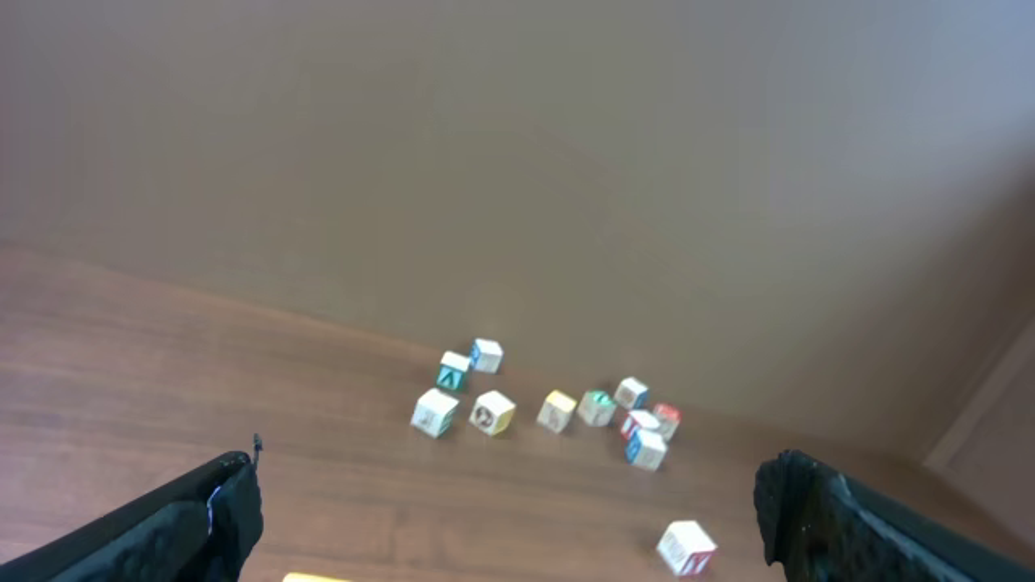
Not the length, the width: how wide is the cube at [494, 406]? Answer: 4.2 centimetres.
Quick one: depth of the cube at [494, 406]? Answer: 52.9 centimetres.
